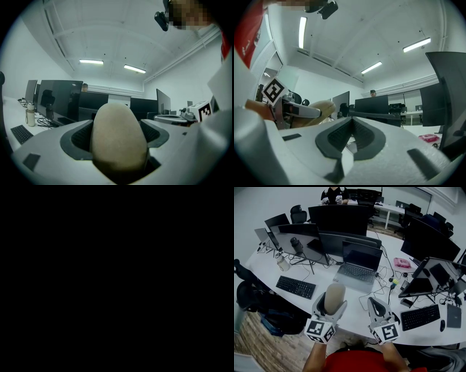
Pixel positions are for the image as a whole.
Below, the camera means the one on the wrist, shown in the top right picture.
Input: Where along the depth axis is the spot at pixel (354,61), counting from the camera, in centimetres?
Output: 286.2 cm
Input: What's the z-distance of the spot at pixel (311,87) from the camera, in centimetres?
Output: 248.4 cm
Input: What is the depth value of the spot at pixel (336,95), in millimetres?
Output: 3121 mm
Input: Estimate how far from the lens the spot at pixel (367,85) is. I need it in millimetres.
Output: 4149 mm
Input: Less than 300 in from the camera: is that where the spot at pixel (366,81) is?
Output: Yes
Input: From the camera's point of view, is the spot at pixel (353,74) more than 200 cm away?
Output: Yes
